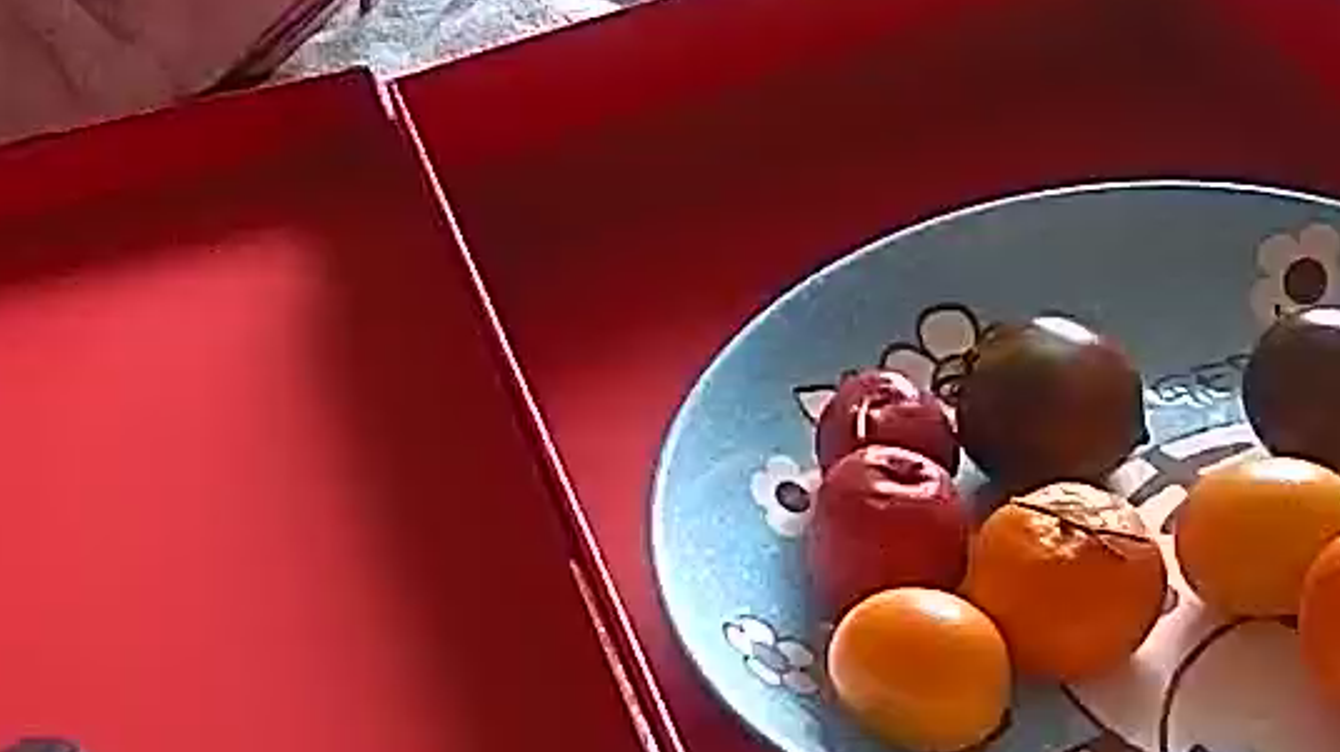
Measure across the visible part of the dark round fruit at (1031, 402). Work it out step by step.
Actual size ≈ 4.0 cm
Edge pixels: (958, 414), (1141, 386)
Size in the image = √((1141 − 958)² + (414 − 386)²) = 185 px
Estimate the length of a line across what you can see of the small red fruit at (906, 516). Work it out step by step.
Actual size ≈ 3.2 cm
Edge pixels: (806, 540), (961, 504)
Size in the image = √((961 − 806)² + (540 − 504)²) = 159 px
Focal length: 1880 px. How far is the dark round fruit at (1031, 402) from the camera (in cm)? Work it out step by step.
Distance = focal length × actual size ÷ size in the image = 1880 × 4.0 ÷ 185 = 40.6 cm
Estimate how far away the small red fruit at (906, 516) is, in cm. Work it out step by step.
Distance = focal length × actual size ÷ size in the image = 1880 × 3.2 ÷ 159 = 37.8 cm
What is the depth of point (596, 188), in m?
0.51
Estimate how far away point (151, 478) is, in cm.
42.2
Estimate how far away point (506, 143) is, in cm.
50.8
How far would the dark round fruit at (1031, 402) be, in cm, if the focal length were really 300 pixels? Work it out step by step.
Distance = focal length × actual size ÷ size in the image = 300 × 4.0 ÷ 185 = 6.5 cm
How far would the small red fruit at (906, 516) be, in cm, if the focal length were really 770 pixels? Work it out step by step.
Distance = focal length × actual size ÷ size in the image = 770 × 3.2 ÷ 159 = 15.5 cm
